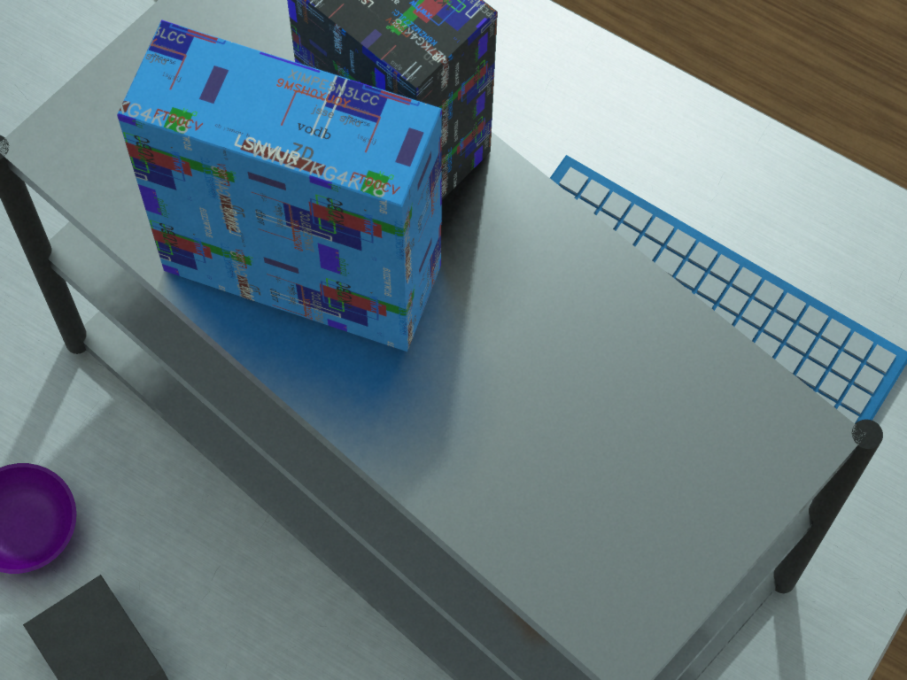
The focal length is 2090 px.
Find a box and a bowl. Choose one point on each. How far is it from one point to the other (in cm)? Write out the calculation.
Box: pixel (287, 182), depth ≈ 105.3 cm
Bowl: pixel (33, 517), depth ≈ 149.9 cm
Offset in the image plane ≈ 30.0 cm
Depth offset = 149.9 − 105.3 = 44.6 cm
Straight-line distance = √(offset in the image plane² + depth offset²) = √(30.0² + 44.6²) = 53.8 cm
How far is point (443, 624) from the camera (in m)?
1.459
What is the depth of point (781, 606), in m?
1.482
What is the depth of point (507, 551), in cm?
116.8
